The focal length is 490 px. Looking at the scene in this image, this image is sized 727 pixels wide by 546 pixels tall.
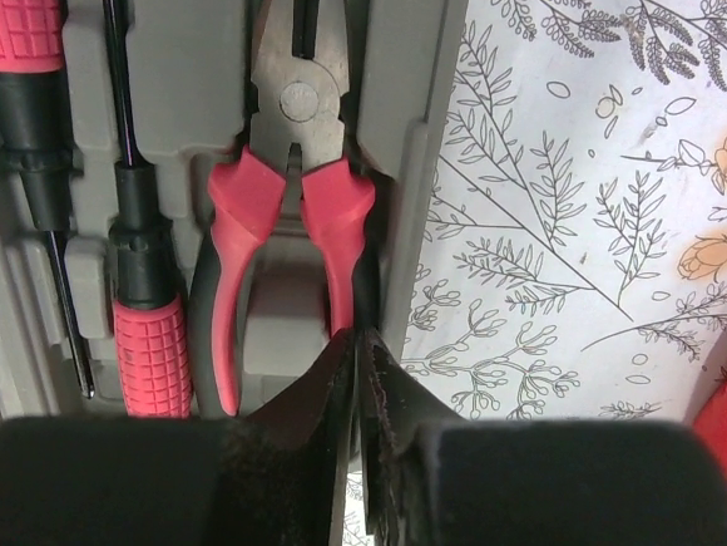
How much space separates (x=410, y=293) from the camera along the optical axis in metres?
0.149

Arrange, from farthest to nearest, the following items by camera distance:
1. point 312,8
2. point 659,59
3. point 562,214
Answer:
1. point 562,214
2. point 659,59
3. point 312,8

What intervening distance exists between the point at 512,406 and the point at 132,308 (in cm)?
15.3

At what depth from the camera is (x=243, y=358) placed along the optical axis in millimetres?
159

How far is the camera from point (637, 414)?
21.5cm

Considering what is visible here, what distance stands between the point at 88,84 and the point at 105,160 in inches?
0.76

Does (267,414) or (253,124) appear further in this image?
(253,124)

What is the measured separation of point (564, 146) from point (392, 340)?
8.1cm

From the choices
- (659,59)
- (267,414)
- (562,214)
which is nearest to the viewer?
(267,414)

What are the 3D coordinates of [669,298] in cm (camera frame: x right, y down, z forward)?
(11.6, 0.9, 18.5)

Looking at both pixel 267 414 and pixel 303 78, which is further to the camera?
pixel 303 78

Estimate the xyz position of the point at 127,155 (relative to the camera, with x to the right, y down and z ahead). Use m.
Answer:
(-0.062, -0.031, 0.128)

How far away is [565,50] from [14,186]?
15.8 cm

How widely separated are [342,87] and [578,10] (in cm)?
7.0

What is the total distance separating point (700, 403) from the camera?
0.706ft

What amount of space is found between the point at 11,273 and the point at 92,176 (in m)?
0.037

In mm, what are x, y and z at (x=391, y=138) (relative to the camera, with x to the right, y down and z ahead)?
(7, -34, 126)

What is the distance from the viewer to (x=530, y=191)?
0.524 ft

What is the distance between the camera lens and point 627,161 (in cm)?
15.7

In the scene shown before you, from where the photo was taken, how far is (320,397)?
0.292 ft

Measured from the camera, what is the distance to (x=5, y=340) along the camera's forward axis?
146 mm

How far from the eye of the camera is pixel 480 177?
0.156 metres
